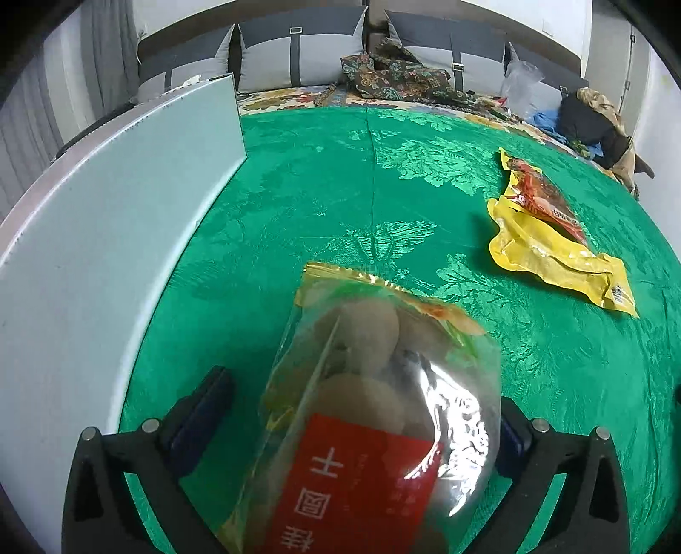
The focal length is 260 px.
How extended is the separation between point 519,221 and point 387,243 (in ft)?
0.323

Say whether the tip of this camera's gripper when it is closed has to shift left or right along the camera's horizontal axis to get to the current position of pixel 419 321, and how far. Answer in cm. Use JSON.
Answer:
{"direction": "right", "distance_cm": 2.2}

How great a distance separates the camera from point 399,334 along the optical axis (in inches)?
2.65

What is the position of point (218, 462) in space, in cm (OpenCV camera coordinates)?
(-5.5, 7.4, 8.8)

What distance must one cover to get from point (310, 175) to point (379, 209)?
0.251 feet

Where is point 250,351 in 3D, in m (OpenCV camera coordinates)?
(-0.046, 0.029, 0.121)

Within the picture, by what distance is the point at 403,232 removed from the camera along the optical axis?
0.170m

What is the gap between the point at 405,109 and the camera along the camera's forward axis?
596 millimetres

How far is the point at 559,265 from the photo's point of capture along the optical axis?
0.131 meters

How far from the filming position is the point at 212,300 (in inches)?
5.43

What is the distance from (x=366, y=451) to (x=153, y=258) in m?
0.157

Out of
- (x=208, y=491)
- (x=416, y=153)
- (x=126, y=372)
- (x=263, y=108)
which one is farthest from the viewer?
(x=263, y=108)

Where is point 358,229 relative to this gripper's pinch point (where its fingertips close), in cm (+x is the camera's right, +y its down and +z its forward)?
(1.0, -7.7, 4.0)

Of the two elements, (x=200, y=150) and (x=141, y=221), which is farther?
(x=200, y=150)

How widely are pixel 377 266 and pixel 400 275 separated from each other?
0.048ft

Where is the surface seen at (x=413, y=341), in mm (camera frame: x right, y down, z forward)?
(18, 13, 67)

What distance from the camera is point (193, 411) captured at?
0.072 metres

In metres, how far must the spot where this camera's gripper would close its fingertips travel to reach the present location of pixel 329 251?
0.067

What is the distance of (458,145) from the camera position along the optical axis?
0.892ft

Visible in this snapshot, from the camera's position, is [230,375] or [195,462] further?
[230,375]

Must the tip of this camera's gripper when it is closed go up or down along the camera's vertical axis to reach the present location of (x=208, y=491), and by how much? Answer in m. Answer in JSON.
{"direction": "down", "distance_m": 0.052}

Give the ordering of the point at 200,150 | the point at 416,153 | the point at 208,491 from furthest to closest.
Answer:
the point at 416,153 → the point at 200,150 → the point at 208,491

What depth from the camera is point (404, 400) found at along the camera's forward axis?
5.9 centimetres

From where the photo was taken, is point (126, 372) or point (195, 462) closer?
point (195, 462)

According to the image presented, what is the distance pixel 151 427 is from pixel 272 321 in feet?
0.267

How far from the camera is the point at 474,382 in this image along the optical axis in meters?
0.067
